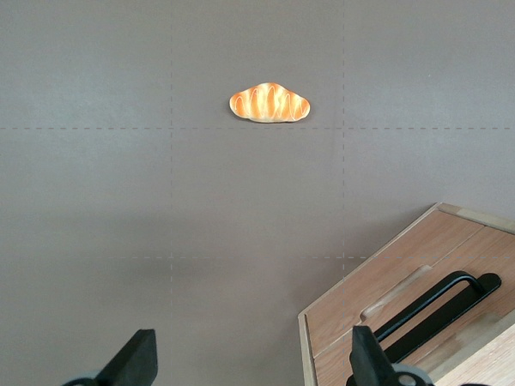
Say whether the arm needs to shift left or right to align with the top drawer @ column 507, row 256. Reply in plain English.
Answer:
Right, no doubt.
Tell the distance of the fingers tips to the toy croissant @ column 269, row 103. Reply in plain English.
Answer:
I estimate 44.9 cm.
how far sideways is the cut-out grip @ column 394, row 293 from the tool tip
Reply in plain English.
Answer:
Roughly 18.0 cm to the right for the cut-out grip @ column 394, row 293.
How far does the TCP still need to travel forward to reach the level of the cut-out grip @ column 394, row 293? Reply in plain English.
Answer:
I'd say 29.0 cm.
